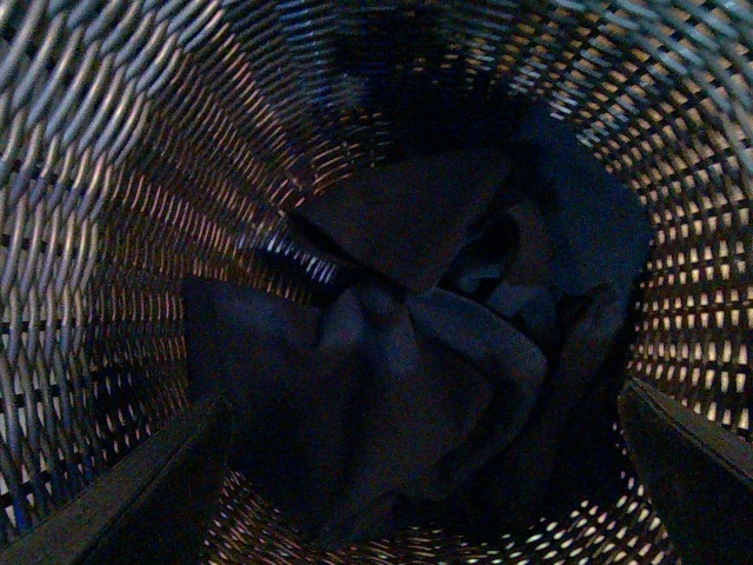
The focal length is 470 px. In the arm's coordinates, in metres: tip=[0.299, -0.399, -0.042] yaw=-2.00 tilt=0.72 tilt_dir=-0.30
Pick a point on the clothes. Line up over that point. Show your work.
Clothes: at (412, 354)
Going straight down, the gripper lands at: (420, 382)
Error right in the image ~ -0.005 m
Error up in the image ~ 0.015 m
Image right, in the arm's axes = (cos(yaw), sin(yaw)) = (cos(-2.00), sin(-2.00)) = (-0.416, -0.909)
Image up, in the arm's axes = (-sin(yaw), cos(yaw)) = (0.909, -0.416)
Move = error right * image right + error up * image up = -0.005 * (-0.416, -0.909) + 0.015 * (0.909, -0.416) = (0.016, -0.002) m
New position = tip + move = (0.299, -0.399) + (0.016, -0.002) = (0.315, -0.401) m
Length of the move = sqrt(0.016**2 + (-0.002)**2) = 0.016 m
Lined up before the move (within 0.02 m)? 0.016 < 0.02, so yes
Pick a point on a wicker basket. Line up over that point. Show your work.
Wicker basket: at (107, 177)
Going straight down, the gripper lands at: (420, 382)
Error right in the image ~ -0.148 m
Error up in the image ~ 0.094 m
Image right, in the arm's axes = (cos(yaw), sin(yaw)) = (cos(-2.00), sin(-2.00)) = (-0.416, -0.909)
Image up, in the arm's axes = (-sin(yaw), cos(yaw)) = (0.909, -0.416)
Move = error right * image right + error up * image up = -0.148 * (-0.416, -0.909) + 0.094 * (0.909, -0.416) = (0.147, 0.095) m
New position = tip + move = (0.299, -0.399) + (0.147, 0.095) = (0.446, -0.304) m
Length of the move = sqrt(0.147**2 + 0.095**2) = 0.175 m
Lined up before the move (within 0.02 m)? 0.175 >= 0.02, so no
